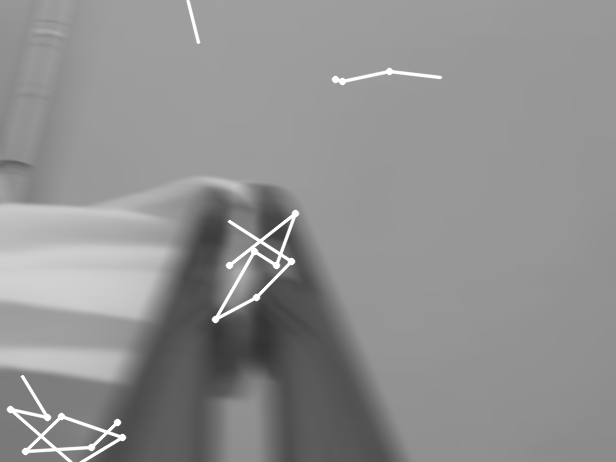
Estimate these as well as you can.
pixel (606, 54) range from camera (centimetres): 48
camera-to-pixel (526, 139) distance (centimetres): 49
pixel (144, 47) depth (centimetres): 43
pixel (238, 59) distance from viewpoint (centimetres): 44
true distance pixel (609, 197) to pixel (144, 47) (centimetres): 38
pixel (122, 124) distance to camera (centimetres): 43
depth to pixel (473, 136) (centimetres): 49
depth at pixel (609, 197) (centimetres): 50
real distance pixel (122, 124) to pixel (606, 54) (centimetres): 38
